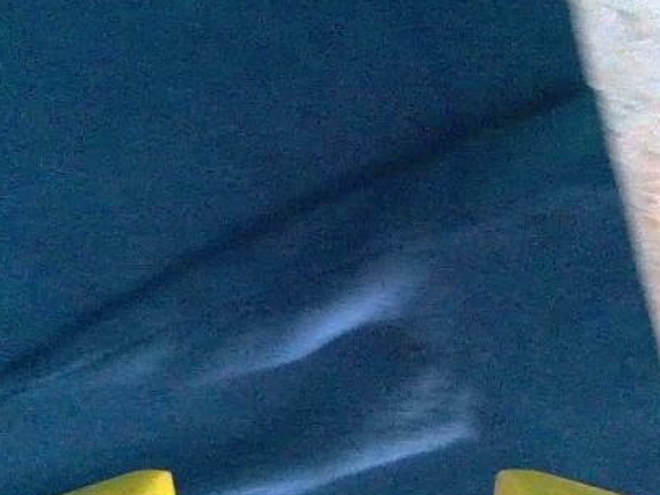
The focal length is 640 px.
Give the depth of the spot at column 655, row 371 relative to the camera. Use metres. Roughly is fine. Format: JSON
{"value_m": 0.14}
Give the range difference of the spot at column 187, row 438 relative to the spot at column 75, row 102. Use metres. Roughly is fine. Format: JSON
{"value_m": 0.03}
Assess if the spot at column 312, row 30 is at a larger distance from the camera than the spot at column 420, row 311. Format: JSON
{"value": false}
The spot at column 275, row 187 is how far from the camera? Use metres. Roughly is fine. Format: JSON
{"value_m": 0.14}
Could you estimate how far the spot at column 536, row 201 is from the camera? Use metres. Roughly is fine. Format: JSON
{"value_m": 0.13}
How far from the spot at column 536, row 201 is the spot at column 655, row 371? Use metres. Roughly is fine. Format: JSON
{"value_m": 0.05}
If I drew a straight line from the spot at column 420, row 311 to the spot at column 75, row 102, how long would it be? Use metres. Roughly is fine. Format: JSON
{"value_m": 0.09}
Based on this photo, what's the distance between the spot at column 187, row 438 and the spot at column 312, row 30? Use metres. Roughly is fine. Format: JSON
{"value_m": 0.11}
